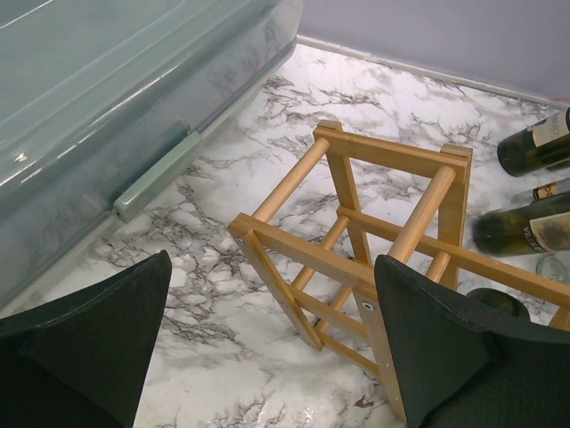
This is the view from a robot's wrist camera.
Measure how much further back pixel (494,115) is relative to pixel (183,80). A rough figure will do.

approximately 41 cm

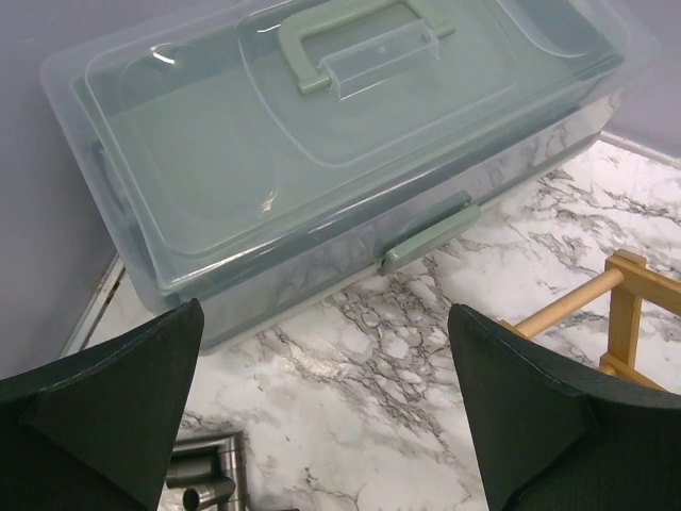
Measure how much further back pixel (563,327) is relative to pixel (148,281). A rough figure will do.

approximately 23 cm

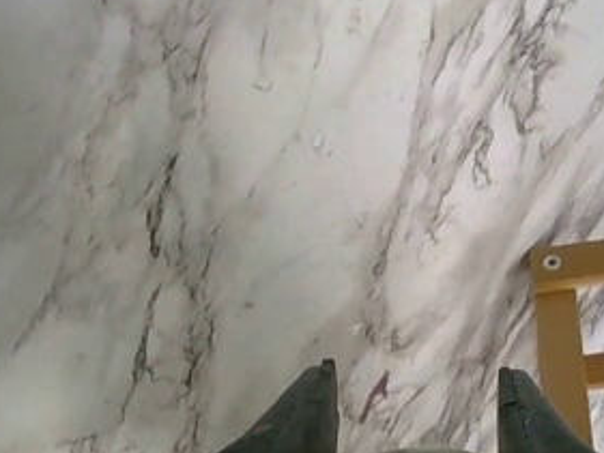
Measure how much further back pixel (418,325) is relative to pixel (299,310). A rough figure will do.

approximately 6 cm

